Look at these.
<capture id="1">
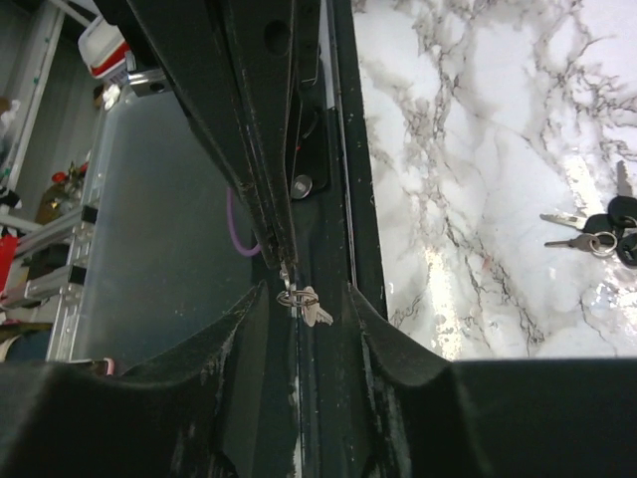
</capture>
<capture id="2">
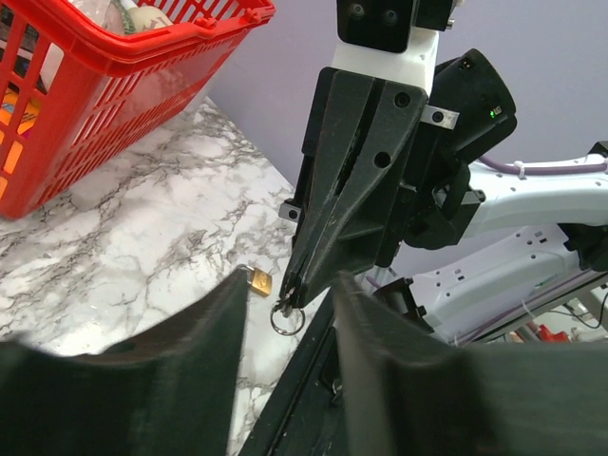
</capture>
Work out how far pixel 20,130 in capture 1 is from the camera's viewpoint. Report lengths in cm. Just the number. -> 177.1
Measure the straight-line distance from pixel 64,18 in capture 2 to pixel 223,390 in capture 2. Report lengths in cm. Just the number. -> 22.5
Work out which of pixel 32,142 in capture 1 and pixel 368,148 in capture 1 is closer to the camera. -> pixel 368,148 in capture 1
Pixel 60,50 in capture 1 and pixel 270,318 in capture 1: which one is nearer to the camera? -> pixel 270,318 in capture 1
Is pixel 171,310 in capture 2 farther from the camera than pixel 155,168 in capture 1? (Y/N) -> N
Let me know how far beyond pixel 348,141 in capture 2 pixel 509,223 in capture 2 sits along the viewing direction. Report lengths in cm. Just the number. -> 17.6
